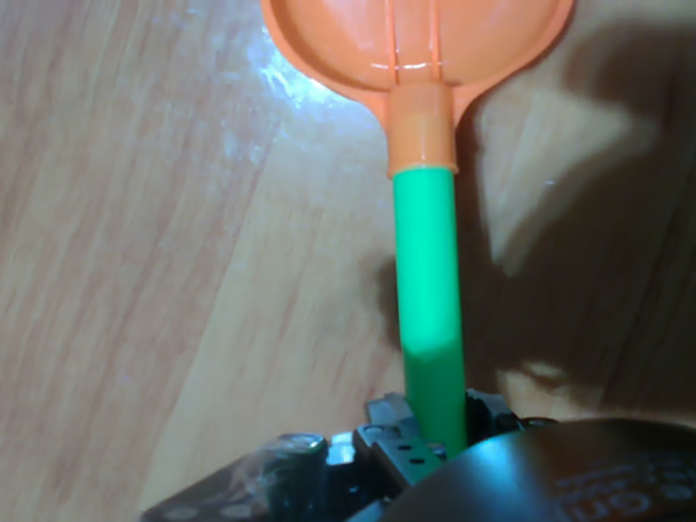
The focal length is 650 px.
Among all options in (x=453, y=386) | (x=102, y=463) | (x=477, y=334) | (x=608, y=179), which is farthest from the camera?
(x=102, y=463)

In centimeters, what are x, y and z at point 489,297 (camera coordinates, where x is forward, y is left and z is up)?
(28.3, -6.0, -1.6)

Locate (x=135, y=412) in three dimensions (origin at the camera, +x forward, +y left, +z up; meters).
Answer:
(0.320, 0.105, -0.075)

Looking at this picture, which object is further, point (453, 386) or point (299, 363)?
point (299, 363)

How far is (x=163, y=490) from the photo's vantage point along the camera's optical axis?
12.99 inches

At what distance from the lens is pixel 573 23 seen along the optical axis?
0.251 m

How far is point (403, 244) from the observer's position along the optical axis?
0.188 meters

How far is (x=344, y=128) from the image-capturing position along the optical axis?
10.67 inches

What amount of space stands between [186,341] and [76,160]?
0.315ft

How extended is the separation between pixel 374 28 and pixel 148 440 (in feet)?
0.738

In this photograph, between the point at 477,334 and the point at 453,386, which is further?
the point at 477,334

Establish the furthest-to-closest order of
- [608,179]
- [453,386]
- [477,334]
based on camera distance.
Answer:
[477,334]
[608,179]
[453,386]

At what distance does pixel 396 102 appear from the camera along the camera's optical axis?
0.647 feet

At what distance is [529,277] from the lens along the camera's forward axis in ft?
0.913

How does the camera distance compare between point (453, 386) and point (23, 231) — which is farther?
point (23, 231)

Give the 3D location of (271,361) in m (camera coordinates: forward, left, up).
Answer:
(0.304, 0.035, -0.047)

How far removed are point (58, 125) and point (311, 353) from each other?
0.496 ft

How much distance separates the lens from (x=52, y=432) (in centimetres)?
32.9

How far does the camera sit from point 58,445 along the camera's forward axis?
13.01 inches

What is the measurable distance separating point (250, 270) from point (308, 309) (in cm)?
3.1

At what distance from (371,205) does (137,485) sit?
18.9 centimetres

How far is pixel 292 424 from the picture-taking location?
1.021ft

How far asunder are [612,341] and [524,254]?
5.3 centimetres
